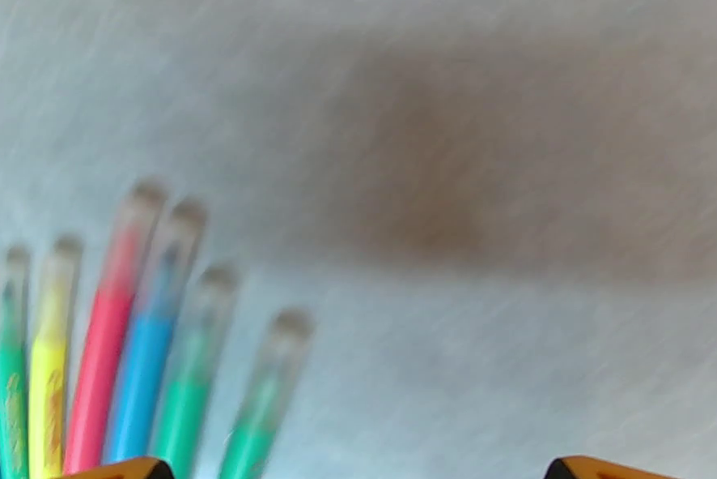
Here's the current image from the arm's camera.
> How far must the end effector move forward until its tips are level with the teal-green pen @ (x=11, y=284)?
108 mm
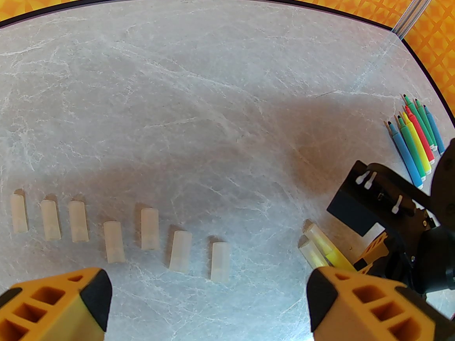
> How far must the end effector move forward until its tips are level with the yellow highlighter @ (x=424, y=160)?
197 mm
